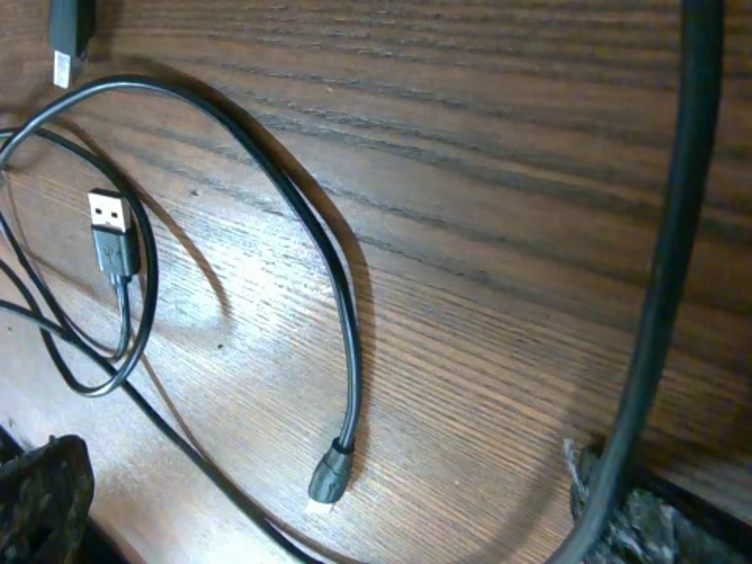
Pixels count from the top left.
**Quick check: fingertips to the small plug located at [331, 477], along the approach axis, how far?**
1.3 in

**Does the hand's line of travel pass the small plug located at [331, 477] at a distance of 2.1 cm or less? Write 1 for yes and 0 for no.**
0

